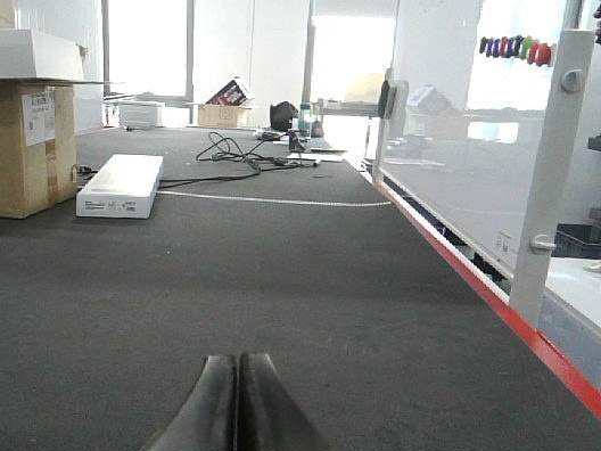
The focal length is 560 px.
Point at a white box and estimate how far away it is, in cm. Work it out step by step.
Location: (121, 193)
Edge pixels: (86, 185), (158, 187)
Apparent size = sqrt((158 - 86)^2 + (187 - 185)^2) = 72 px
Actual size: about 14.9 cm
Distance = focal length * actual size / apparent size = 560 * 14.9 / 72 = 115.9 cm
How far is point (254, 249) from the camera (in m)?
0.945
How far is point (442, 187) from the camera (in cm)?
116.5
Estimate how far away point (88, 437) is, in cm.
43.4
